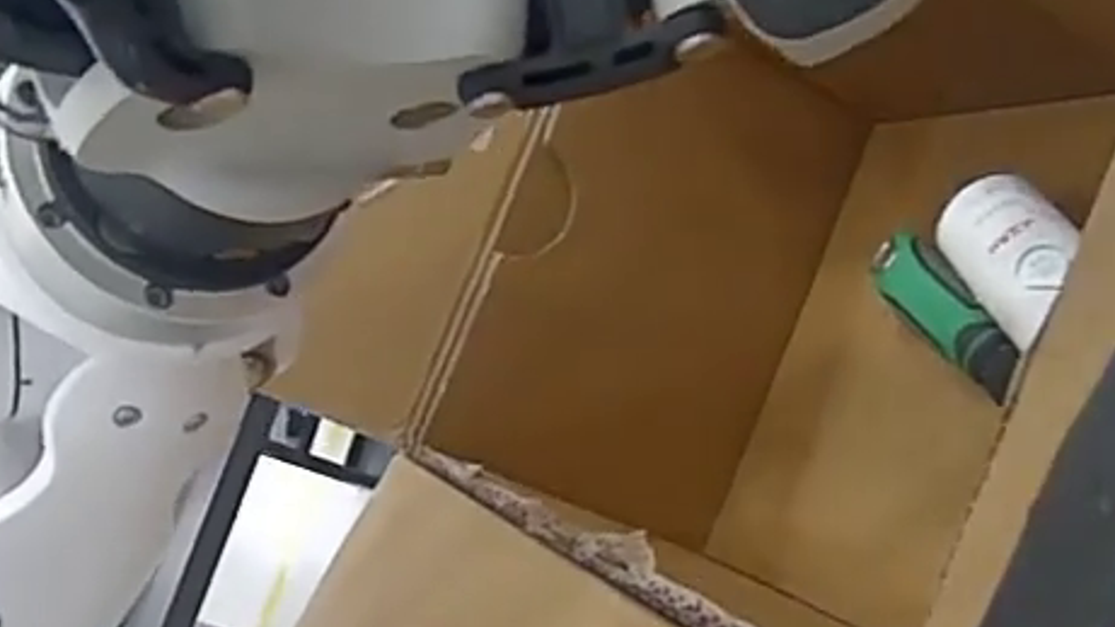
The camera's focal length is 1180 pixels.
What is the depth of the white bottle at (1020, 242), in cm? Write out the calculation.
Real size ~ 3.9 cm
Edge pixels: (971, 292), (1054, 209)
Apparent size = sqrt((1054 - 971)**2 + (292 - 209)**2) = 117 px
Depth = focal length * real size / apparent size = 1180 * 3.9 / 117 = 39.3 cm
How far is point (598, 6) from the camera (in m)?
0.187
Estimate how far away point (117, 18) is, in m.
0.148
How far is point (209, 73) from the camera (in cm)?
16.1
